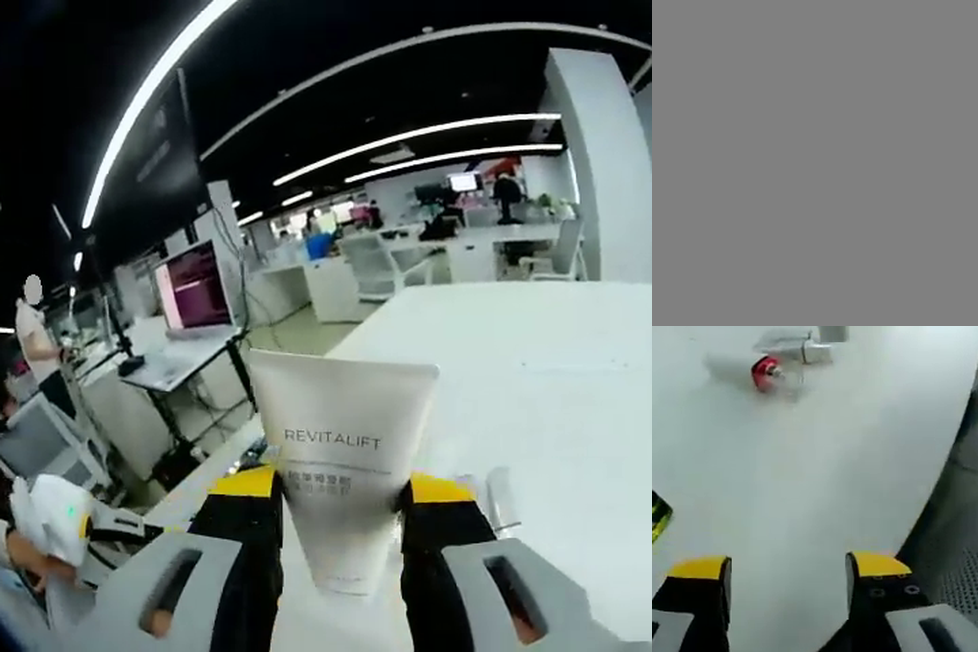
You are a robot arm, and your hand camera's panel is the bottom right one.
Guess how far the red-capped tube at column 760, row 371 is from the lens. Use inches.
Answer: 10.2 inches
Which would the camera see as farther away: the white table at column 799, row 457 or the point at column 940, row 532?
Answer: the white table at column 799, row 457
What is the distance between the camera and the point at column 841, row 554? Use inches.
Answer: 6.9 inches
